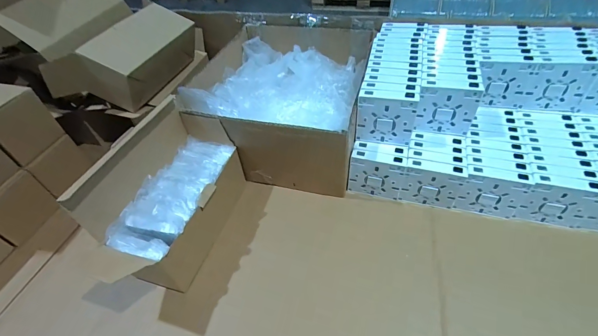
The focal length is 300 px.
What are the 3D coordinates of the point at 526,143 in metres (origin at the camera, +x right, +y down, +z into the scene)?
(0.361, -0.039, 0.480)

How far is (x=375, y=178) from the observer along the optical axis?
19.86 inches

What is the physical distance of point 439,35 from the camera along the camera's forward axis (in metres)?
0.551

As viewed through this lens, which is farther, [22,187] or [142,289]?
[22,187]

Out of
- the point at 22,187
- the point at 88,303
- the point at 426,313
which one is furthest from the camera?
the point at 22,187

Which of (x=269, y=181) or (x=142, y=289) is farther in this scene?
(x=269, y=181)

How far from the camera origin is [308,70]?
24.00 inches

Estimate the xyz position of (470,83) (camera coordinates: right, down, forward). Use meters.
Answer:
(0.253, -0.124, 0.446)

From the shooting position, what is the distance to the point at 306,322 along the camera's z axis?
0.412 meters

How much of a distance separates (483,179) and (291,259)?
31.0cm

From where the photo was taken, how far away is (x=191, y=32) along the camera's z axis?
0.654m

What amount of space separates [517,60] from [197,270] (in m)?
0.596

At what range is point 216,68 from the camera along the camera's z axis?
1.984 ft

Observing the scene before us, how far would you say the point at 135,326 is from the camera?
0.413m

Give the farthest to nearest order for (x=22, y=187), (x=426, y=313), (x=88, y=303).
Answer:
(x=22, y=187)
(x=88, y=303)
(x=426, y=313)

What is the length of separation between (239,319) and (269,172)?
243 millimetres

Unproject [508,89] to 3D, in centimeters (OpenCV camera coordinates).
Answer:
(35.6, -13.3, 51.4)

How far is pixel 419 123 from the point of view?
0.506 meters

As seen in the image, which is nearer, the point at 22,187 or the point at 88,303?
the point at 88,303

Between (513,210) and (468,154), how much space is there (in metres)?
0.111

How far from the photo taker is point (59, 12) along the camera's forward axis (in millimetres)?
598

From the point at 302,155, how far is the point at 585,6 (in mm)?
2581

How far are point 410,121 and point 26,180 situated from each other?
2.086 ft
